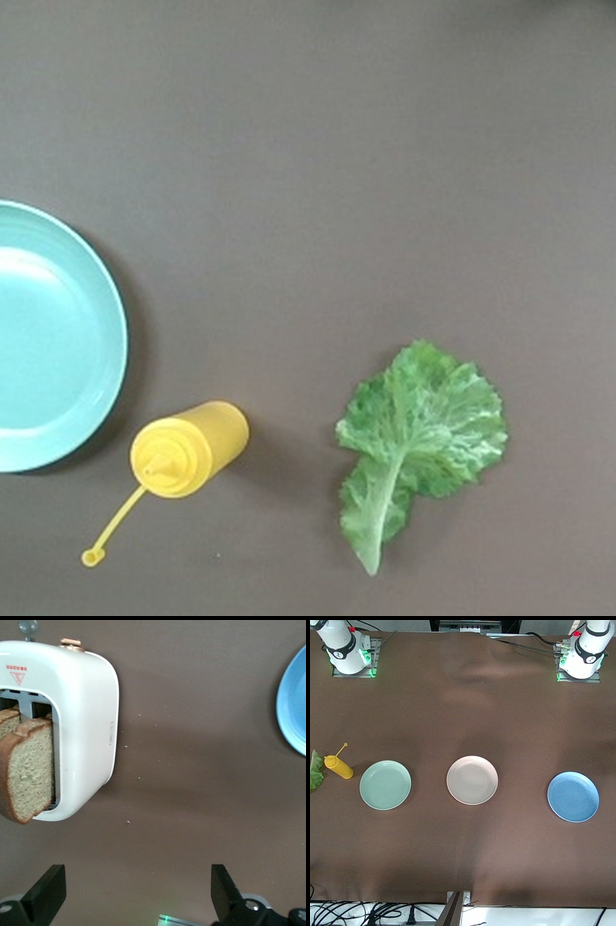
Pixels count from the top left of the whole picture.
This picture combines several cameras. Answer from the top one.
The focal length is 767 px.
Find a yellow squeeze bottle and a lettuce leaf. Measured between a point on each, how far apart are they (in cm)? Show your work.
Yellow squeeze bottle: pixel (188, 447), depth ≈ 44.4 cm
Lettuce leaf: pixel (415, 443), depth ≈ 56.9 cm
Offset in the image plane ≈ 13.5 cm
Depth offset = 56.9 - 44.4 = 12.5 cm
Distance = √(offset in the image plane² + depth offset²) = √(13.5² + 12.5²) = 18.4 cm
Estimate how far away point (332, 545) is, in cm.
60.1
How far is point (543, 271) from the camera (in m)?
0.575
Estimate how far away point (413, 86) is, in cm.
56.0
